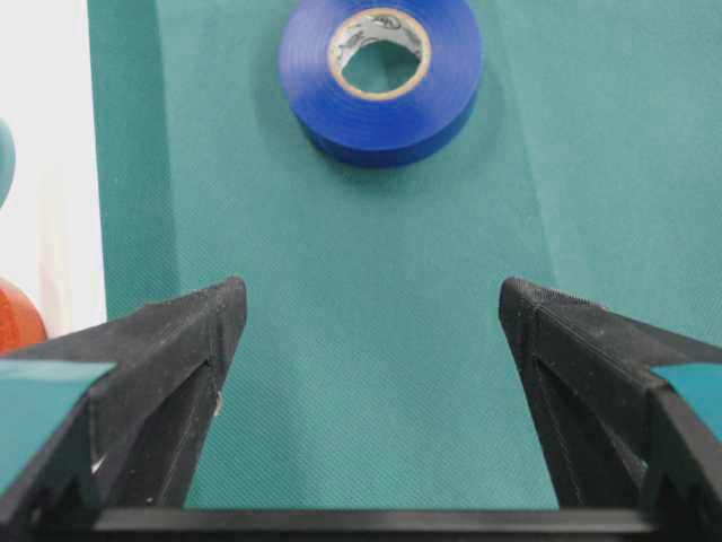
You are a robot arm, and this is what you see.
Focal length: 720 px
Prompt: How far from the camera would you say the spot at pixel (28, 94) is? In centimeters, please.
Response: 28.2 cm, roughly.

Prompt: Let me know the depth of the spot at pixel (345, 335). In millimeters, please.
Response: 249 mm or so.

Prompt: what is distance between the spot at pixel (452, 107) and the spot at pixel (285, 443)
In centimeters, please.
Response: approx 12.7 cm

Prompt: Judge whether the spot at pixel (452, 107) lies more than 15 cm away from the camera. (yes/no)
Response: yes

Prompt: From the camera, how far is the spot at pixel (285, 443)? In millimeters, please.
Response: It's roughly 241 mm from the lens.

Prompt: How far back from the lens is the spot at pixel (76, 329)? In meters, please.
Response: Looks like 0.214 m.

